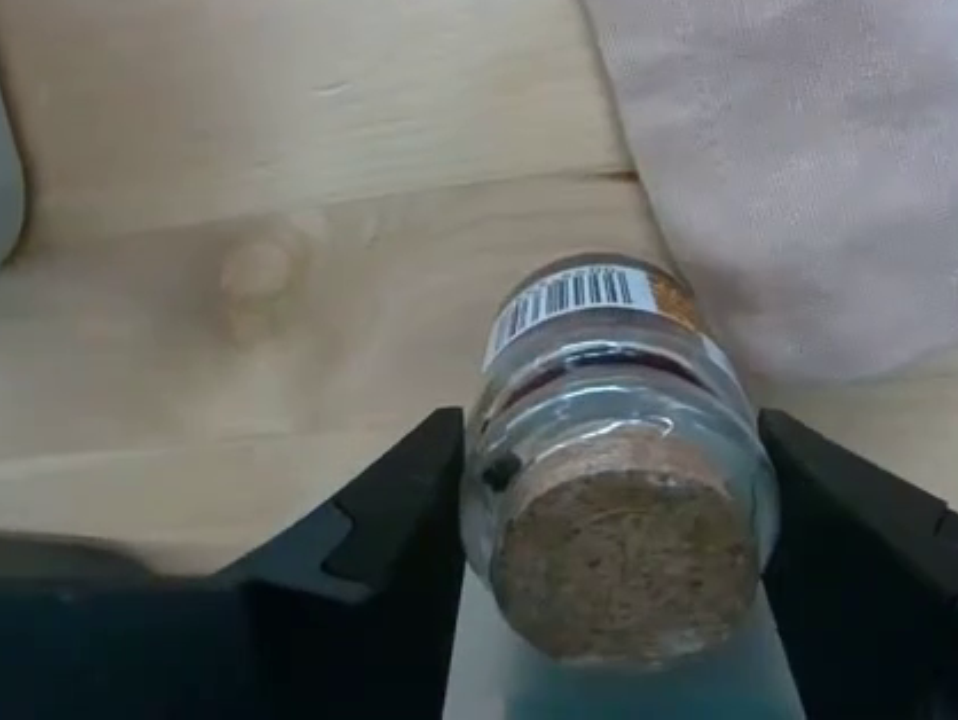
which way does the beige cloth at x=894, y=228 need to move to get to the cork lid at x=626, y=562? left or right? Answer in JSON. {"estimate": "left"}
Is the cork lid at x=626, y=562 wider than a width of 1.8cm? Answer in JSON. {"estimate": true}
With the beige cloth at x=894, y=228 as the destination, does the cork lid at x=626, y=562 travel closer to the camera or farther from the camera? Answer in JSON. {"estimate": "farther"}
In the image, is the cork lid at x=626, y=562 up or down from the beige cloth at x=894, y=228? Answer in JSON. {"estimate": "down"}
